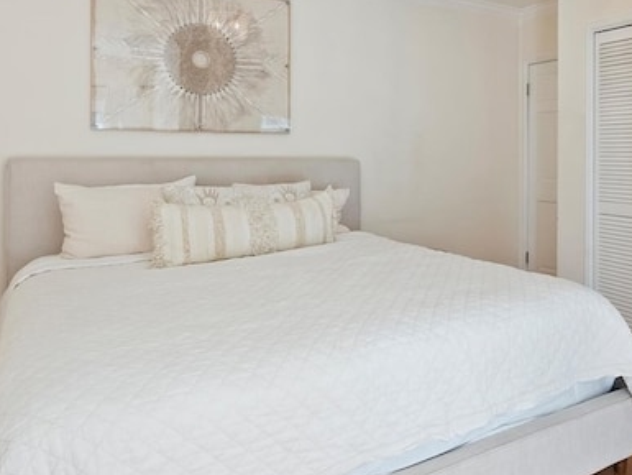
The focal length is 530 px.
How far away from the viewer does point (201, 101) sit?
3.16m

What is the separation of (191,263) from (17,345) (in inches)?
38.9

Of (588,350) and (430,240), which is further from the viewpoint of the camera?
(430,240)

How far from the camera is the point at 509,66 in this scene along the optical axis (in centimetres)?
420

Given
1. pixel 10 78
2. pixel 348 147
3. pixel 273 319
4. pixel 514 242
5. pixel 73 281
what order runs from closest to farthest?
pixel 273 319 < pixel 73 281 < pixel 10 78 < pixel 348 147 < pixel 514 242

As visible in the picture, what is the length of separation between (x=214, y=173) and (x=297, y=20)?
1.15 metres

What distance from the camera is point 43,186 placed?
2.82m

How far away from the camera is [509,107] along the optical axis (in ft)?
13.9

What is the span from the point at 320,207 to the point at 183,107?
1043mm

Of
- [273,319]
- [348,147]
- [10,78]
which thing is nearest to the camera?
[273,319]

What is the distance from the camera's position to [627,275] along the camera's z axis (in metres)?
3.10

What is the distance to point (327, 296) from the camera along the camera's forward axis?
1819 mm

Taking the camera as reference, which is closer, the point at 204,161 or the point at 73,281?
the point at 73,281

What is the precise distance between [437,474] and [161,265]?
4.87ft

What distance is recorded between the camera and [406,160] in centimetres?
387

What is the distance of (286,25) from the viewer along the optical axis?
10.9 ft

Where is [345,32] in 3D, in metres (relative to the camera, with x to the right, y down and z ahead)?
(0.21, -1.41, 3.54)

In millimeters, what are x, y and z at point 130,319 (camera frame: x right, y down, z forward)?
(-543, 238, 1654)

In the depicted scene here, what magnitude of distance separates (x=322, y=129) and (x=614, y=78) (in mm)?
1869

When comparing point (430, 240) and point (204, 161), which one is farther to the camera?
point (430, 240)

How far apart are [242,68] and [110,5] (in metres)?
0.77

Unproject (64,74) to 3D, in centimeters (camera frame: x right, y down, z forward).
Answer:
(-132, -87, 289)

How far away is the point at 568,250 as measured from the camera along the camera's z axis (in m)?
3.41
